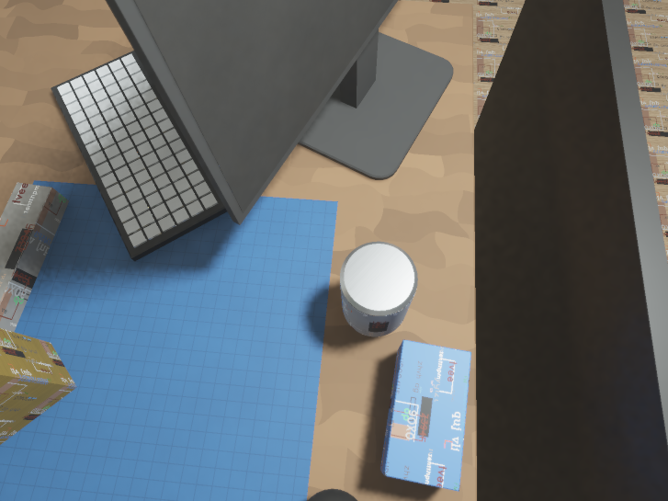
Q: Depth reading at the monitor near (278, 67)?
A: 0.374 metres
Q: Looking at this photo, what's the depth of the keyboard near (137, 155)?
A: 0.606 metres
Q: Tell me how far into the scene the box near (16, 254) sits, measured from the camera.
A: 0.539 metres
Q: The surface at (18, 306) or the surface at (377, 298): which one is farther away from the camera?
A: The surface at (18, 306)
